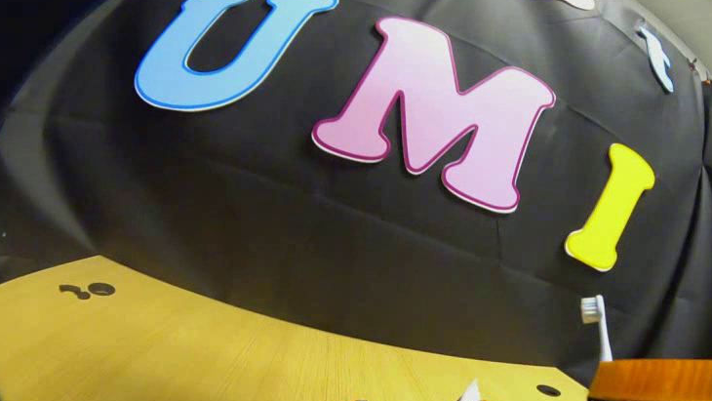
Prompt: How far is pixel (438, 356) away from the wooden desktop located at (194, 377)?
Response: Just about 17.8 inches.

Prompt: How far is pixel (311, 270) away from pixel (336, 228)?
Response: Just about 3.5 inches.

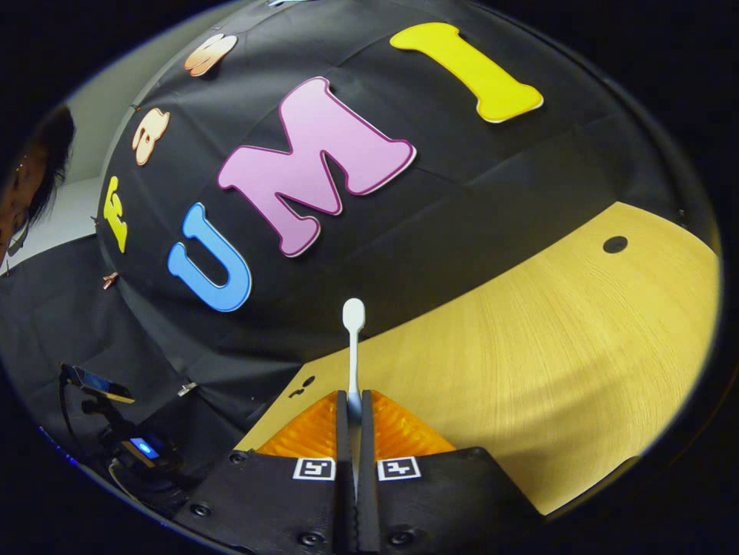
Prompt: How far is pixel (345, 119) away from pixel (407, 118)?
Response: Just about 4.4 inches.

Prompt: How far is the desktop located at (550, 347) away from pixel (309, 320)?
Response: Just about 22.9 inches.

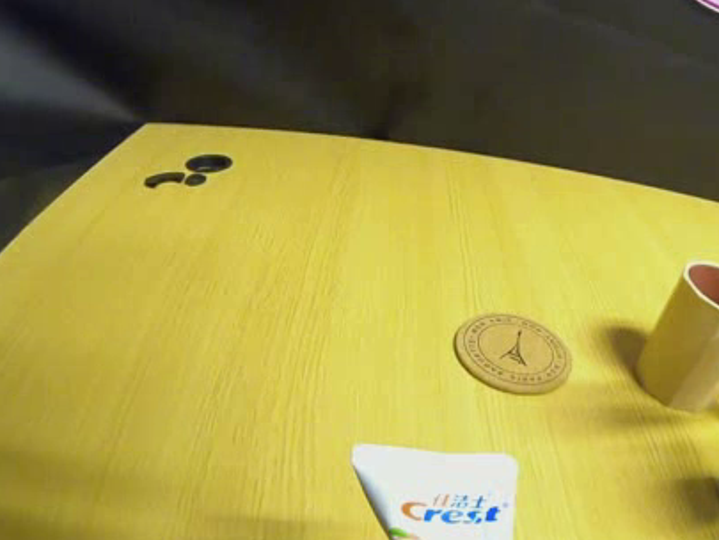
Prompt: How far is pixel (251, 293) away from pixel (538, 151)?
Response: Just about 18.6 inches.

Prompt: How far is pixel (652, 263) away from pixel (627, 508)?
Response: Just about 14.1 inches.

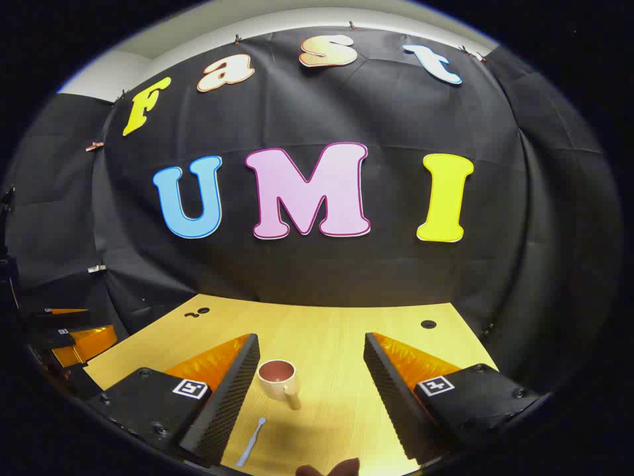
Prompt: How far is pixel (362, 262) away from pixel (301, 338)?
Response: Just about 12.7 inches.

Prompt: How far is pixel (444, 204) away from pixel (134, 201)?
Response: Just about 47.6 inches.

